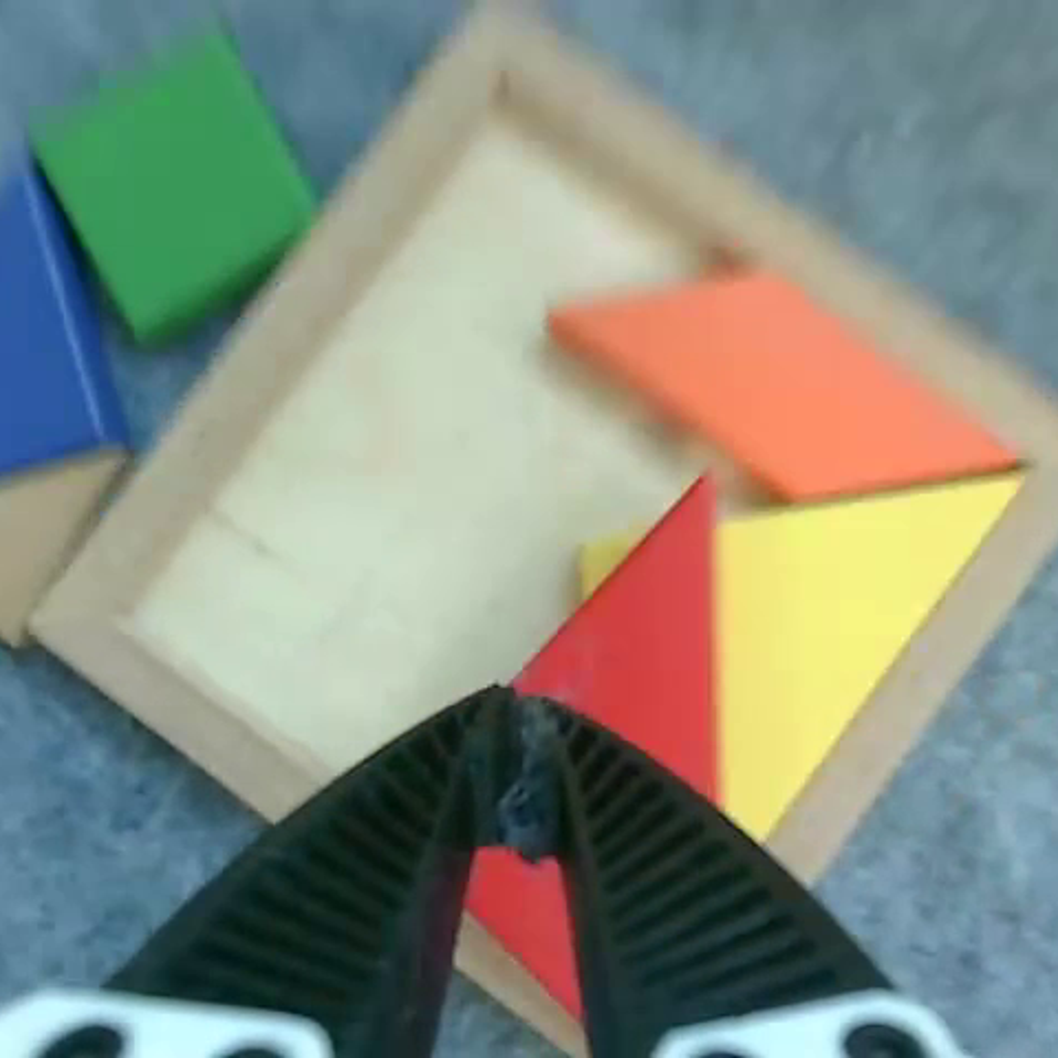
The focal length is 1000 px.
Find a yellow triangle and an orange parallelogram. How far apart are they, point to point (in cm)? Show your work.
Yellow triangle: pixel (843, 596), depth ≈ 17.5 cm
Orange parallelogram: pixel (779, 373), depth ≈ 18.1 cm
Gap in the image plane ≈ 4.1 cm
Depth gap = 18.1 - 17.5 = 0.6 cm
Total distance = sqrt(gap in the image plane^2 + depth gap^2) = sqrt(4.1^2 + 0.6^2) = 4.1 cm
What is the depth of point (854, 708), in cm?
17.3
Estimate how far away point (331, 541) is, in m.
0.181
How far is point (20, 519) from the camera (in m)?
0.183
